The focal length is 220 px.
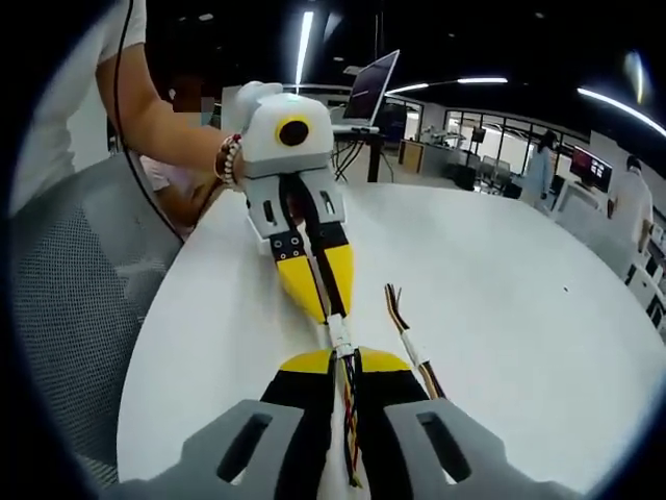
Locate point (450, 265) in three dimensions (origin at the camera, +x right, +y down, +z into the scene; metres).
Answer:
(0.148, 0.016, 0.272)

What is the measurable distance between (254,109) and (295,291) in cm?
14.4

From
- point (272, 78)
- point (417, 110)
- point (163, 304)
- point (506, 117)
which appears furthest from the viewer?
point (417, 110)

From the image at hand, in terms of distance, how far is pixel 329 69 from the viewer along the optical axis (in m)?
4.16

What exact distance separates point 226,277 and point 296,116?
181 mm

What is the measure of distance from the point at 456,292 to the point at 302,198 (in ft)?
0.64

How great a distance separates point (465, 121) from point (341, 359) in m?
6.83

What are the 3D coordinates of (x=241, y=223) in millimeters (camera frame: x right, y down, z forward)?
(-162, -49, 335)

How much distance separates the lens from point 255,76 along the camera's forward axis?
424.3 centimetres

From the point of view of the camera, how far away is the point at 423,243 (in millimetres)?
317

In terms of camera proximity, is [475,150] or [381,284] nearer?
[381,284]

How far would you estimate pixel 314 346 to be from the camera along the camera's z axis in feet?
0.54

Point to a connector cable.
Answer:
[349, 417]

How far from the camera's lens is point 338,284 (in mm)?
149

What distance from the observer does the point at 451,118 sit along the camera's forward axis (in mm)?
4857

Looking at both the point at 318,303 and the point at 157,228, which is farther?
the point at 157,228

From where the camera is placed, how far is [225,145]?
210 mm

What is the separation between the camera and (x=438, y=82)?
3835 mm
